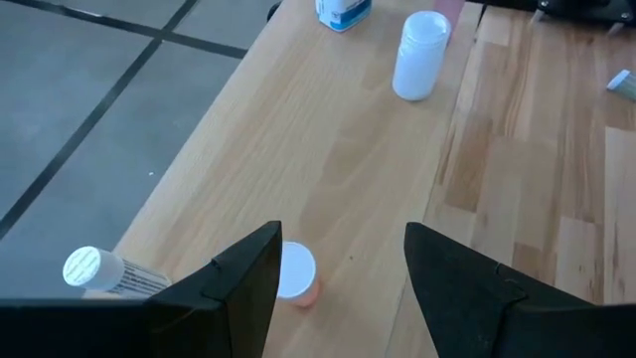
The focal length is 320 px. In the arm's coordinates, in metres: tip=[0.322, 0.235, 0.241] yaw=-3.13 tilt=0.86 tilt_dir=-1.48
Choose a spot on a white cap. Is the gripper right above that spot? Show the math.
White cap: at (294, 283)
Going straight down, the gripper lands at: (353, 293)
Error right in the picture ≈ -0.026 m
Error up in the picture ≈ -0.006 m, ignoring height (the point only appears above the landing spot because of the viewpoint)
Picture right, in the arm's axes = (cos(yaw), sin(yaw)) = (cos(-3.13), sin(-3.13)) = (-1.000, -0.012)
Picture up, in the arm's axes = (-sin(yaw), cos(yaw)) = (0.012, -1.000)
Move = error right · picture right + error up · picture up = -0.026 · (-1.000, -0.012) + (-0.006) · (0.012, -1.000) = (0.026, 0.006) m
Target = tip + move = (0.322, 0.235) + (0.026, 0.006) = (0.348, 0.241) m
Length of the move = √(0.026² + 0.006²) = 0.027 m
Lined up (within 0.02 m)? 0.027 ≥ 0.02, so no
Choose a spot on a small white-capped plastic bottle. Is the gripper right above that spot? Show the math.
Small white-capped plastic bottle: at (339, 21)
Going straight down, the gripper lands at: (353, 293)
Error right in the picture ≈ 0.000 m
Error up in the picture ≈ 0.241 m
Picture right, in the arm's axes = (cos(yaw), sin(yaw)) = (cos(-3.13), sin(-3.13)) = (-1.000, -0.012)
Picture up, in the arm's axes = (-sin(yaw), cos(yaw)) = (0.012, -1.000)
Move = error right · picture right + error up · picture up = 0.000 · (-1.000, -0.012) + 0.241 · (0.012, -1.000) = (0.003, -0.241) m
Target = tip + move = (0.322, 0.235) + (0.003, -0.241) = (0.325, -0.006) m
Length of the move = √(0.003² + (-0.241)²) = 0.241 m
Lined up (within 0.02 m)? 0.241 ≥ 0.02, so no
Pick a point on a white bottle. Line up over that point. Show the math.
White bottle: at (427, 25)
Going straight down, the gripper lands at: (353, 293)
Error right in the picture ≈ 0.063 m
Error up in the picture ≈ 0.171 m
Picture right, in the arm's axes = (cos(yaw), sin(yaw)) = (cos(-3.13), sin(-3.13)) = (-1.000, -0.012)
Picture up, in the arm's axes = (-sin(yaw), cos(yaw)) = (0.012, -1.000)
Move = error right · picture right + error up · picture up = 0.063 · (-1.000, -0.012) + 0.171 · (0.012, -1.000) = (-0.061, -0.172) m
Target = tip + move = (0.322, 0.235) + (-0.061, -0.172) = (0.261, 0.063) m
Length of the move = √((-0.061)² + (-0.172)²) = 0.182 m
Lined up before the move (within 0.02 m)? 0.182 ≥ 0.02, so no
